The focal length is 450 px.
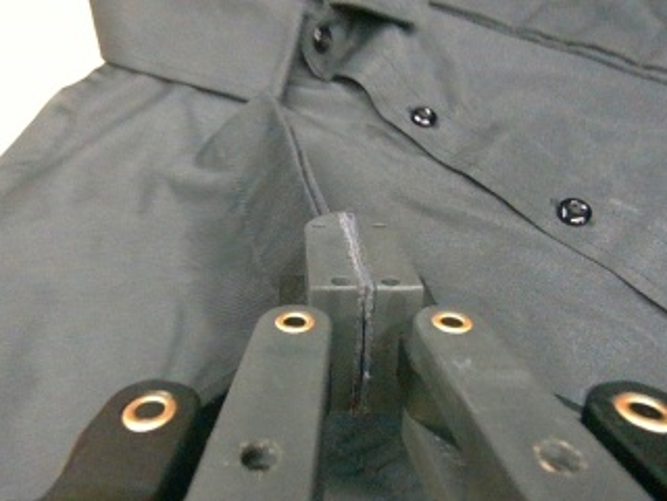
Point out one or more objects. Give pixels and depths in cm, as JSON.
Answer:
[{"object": "shirt", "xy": [126, 239], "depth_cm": 17.8}]

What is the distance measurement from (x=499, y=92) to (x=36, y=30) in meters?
0.252

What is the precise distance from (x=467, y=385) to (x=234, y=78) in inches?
7.45

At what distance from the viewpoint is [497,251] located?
0.540 feet

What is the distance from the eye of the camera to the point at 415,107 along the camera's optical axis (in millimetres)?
202

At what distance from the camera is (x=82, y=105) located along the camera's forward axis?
0.708 ft

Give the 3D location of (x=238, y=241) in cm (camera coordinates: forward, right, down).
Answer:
(17.1, -3.6, -0.4)

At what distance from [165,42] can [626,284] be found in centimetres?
22.2

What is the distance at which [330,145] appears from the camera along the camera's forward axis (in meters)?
0.194

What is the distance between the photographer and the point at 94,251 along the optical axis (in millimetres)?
176

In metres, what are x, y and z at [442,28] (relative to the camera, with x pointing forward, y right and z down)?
(0.227, 0.054, -0.110)

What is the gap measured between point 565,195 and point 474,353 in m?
0.131

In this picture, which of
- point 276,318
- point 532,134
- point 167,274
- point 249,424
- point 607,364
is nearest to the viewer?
point 249,424

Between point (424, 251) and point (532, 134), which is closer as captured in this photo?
point (424, 251)

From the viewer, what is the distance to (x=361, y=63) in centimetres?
21.6

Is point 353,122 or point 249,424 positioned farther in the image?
point 353,122

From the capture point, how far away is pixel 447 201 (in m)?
0.177

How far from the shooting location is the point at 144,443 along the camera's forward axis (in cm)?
5.3
